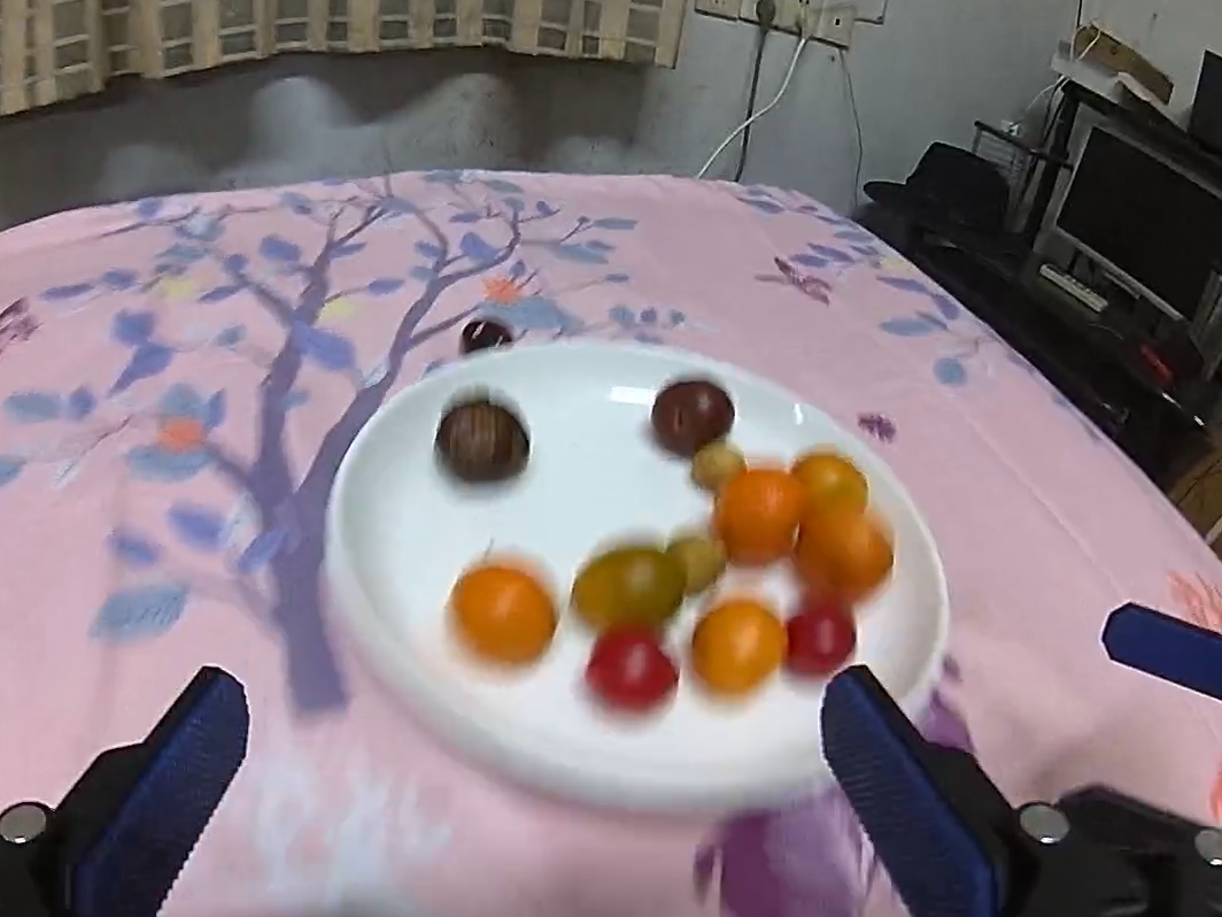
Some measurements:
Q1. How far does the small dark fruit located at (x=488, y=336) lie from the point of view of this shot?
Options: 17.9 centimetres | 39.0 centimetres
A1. 39.0 centimetres

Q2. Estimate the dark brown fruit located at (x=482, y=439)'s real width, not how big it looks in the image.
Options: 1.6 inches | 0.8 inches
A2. 1.6 inches

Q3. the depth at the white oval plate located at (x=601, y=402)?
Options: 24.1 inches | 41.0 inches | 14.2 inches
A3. 14.2 inches

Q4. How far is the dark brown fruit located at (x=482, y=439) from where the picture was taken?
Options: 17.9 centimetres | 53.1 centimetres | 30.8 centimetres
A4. 30.8 centimetres

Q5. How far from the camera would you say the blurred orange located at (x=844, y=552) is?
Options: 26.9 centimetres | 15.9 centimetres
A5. 26.9 centimetres

